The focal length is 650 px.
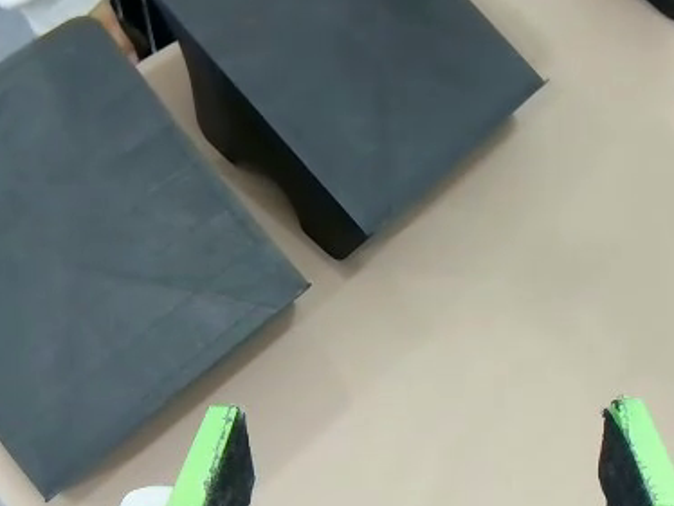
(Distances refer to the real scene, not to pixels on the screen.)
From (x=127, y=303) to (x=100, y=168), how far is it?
3.44 inches

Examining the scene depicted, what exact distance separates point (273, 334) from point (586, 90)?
37.6 cm

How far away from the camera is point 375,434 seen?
0.432 meters

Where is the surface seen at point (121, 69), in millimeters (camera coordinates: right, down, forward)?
(-147, -122, 412)

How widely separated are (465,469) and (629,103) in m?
0.389

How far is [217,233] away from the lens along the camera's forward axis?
1.324 ft

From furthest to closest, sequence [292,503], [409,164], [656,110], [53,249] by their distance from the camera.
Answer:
[656,110], [409,164], [292,503], [53,249]

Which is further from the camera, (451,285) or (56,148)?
(451,285)

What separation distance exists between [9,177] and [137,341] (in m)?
0.133

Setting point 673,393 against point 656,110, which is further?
point 656,110

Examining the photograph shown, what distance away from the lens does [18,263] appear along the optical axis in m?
0.366

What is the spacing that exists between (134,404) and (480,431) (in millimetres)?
233

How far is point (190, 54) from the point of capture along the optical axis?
45.5 centimetres

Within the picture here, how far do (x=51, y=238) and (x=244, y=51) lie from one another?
0.184 meters

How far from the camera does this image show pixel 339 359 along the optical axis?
454 millimetres

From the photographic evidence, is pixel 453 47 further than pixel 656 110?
No

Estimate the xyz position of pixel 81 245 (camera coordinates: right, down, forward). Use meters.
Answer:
(-0.157, -0.004, 0.380)

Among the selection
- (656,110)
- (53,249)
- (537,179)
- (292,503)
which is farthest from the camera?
(656,110)

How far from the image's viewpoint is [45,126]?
0.389 m

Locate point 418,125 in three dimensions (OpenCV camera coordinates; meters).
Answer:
(0.059, -0.093, 0.464)

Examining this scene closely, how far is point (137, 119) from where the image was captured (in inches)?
16.01

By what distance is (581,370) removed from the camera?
460 millimetres

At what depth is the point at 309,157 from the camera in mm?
434
